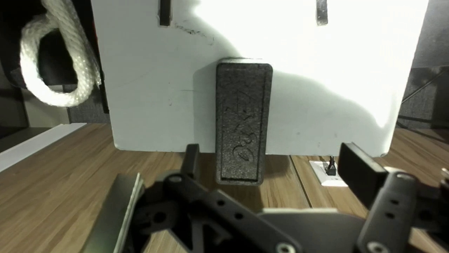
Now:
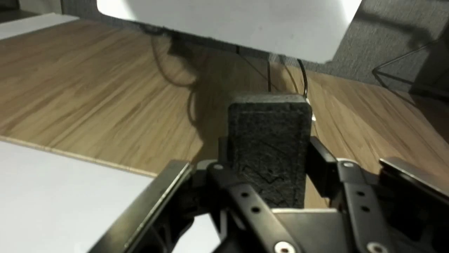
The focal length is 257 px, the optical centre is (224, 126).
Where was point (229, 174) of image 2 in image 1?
on the gripper
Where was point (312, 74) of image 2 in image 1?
hidden
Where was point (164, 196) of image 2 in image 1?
on the gripper
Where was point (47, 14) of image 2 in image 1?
[56, 127]
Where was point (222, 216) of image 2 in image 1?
on the gripper
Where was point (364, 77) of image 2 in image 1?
hidden
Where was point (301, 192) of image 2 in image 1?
moved
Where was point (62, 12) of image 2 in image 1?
[70, 122]
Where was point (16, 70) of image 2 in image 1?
[27, 199]
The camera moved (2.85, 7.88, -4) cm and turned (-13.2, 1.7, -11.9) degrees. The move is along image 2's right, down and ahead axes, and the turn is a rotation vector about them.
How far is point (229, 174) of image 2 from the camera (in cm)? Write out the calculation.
Match in image 1: it moves with the camera, so can't triangulate
Estimated depth: about 11.6 cm
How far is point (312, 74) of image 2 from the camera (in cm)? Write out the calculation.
Match in image 1: hidden, so can't triangulate
Estimated depth: about 118.9 cm
